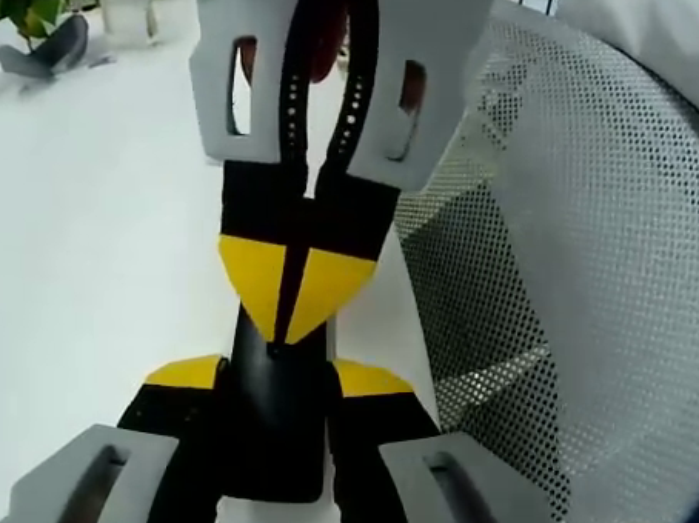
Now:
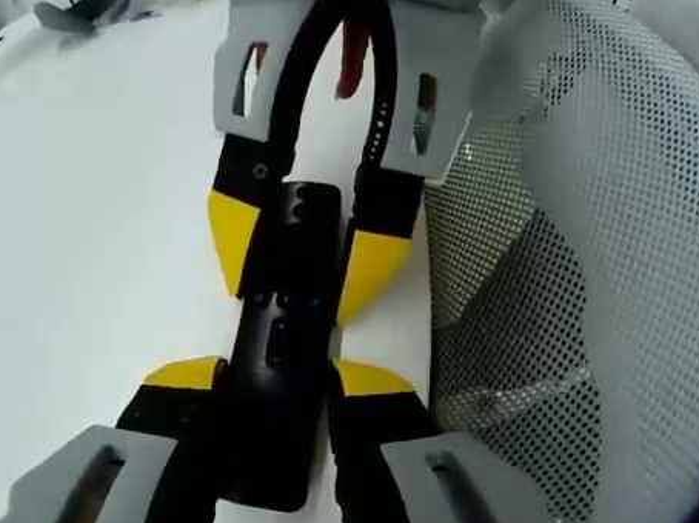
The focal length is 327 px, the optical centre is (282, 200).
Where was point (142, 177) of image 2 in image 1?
[114, 203]
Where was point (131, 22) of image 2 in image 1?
[89, 68]
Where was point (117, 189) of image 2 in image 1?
[91, 216]
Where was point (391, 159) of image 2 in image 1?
moved
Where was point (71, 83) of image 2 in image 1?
[35, 124]
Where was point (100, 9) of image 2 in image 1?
[59, 55]
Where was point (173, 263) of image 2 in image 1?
[153, 277]
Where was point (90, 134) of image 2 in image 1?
[58, 169]
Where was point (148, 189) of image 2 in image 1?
[122, 214]
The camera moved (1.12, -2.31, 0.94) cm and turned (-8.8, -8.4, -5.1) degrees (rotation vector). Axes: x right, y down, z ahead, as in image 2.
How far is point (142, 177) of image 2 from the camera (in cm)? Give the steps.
Same point in image 1: (114, 203)
Lens distortion: too large to triangulate
Depth ≈ 20.0 cm
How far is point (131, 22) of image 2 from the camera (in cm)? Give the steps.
Same point in image 1: (89, 68)
Lens distortion: too large to triangulate
Depth ≈ 42.2 cm
